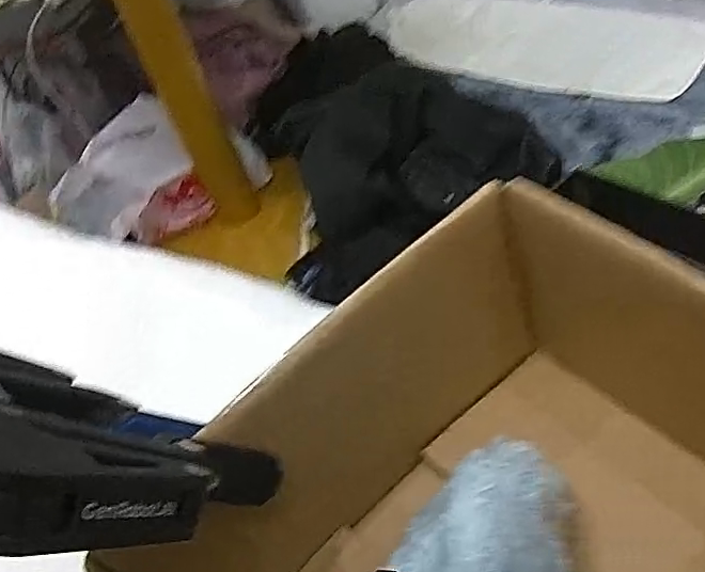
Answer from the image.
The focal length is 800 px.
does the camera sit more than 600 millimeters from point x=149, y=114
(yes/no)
yes
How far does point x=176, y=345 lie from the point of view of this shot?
43.9 centimeters
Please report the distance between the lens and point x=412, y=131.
101.5 centimeters
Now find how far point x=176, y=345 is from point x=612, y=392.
24.4 centimeters
